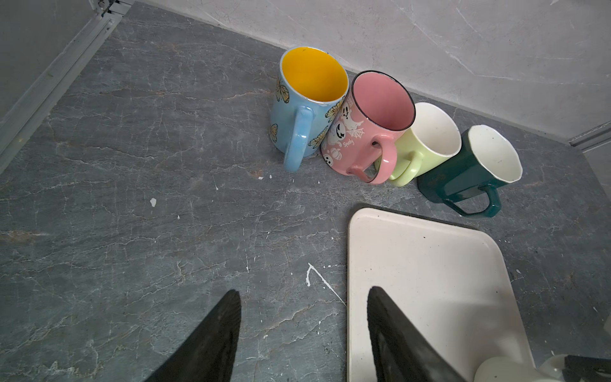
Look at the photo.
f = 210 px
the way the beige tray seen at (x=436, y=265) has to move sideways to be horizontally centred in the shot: left.
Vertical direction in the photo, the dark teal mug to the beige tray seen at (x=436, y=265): down.
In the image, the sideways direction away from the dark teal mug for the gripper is left.
